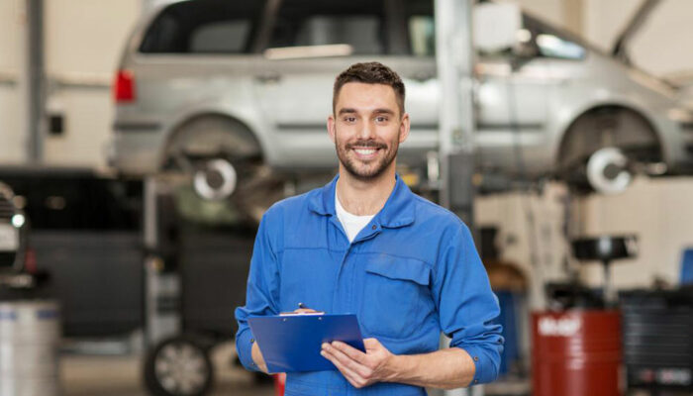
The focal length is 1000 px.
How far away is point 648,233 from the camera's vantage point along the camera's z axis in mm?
10531

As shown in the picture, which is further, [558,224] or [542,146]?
[558,224]

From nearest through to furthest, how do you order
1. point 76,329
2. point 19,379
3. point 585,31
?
1. point 19,379
2. point 76,329
3. point 585,31

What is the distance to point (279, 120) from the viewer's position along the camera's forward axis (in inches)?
259

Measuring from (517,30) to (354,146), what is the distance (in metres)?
3.28

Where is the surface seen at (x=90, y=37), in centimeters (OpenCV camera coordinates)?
(-334, -210, 1306)

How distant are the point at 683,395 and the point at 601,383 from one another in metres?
1.34

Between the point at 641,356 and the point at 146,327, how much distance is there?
186 inches

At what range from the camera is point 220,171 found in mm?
6484

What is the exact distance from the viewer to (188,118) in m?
6.64

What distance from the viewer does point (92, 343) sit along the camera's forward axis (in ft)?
30.5

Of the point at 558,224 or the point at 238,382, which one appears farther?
the point at 558,224

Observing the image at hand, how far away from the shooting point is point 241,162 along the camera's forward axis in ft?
21.7

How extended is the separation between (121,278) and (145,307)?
0.39 metres

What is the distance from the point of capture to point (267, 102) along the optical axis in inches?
259

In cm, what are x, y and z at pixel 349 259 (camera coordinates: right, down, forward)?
(1, 12, 195)

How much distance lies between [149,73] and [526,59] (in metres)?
2.51

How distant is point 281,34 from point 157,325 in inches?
92.4

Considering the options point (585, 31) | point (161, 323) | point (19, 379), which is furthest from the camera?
point (585, 31)

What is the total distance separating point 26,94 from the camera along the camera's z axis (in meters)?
12.4

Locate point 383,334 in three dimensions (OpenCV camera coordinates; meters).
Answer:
(0.07, 0.26, 1.92)

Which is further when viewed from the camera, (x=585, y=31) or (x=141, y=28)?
(x=585, y=31)

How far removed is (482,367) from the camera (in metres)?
1.92
